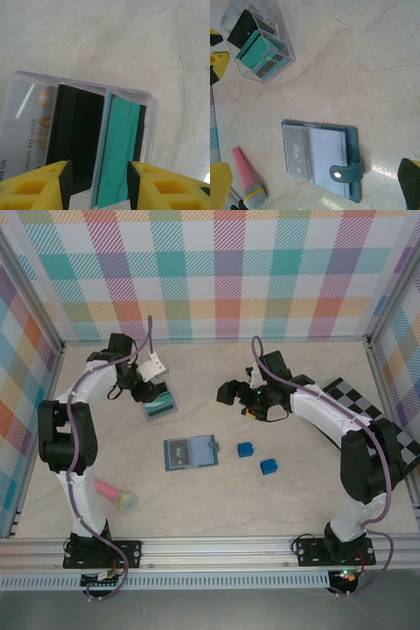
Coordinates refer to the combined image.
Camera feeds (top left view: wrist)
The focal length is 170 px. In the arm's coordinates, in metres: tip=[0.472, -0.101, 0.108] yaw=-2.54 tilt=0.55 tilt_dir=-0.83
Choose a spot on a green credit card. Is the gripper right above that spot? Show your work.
Green credit card: at (118, 148)
Going straight down, the gripper lands at: (103, 157)
Gap right in the image ~ 0.011 m
Gap up in the image ~ 0.004 m
Image right, in the arm's axes = (cos(yaw), sin(yaw)) = (cos(-2.54), sin(-2.54)) = (-0.824, -0.566)
Image up, in the arm's axes = (-sin(yaw), cos(yaw)) = (0.566, -0.824)
Move = gap right * image right + gap up * image up = 0.011 * (-0.824, -0.566) + 0.004 * (0.566, -0.824) = (-0.007, -0.010) m
Target = tip + move = (0.472, -0.101) + (-0.007, -0.010) = (0.465, -0.111) m
Distance to move = sqrt((-0.007)**2 + (-0.010)**2) = 0.012 m
Lined up (within 0.02 m)? 0.012 < 0.02, so yes
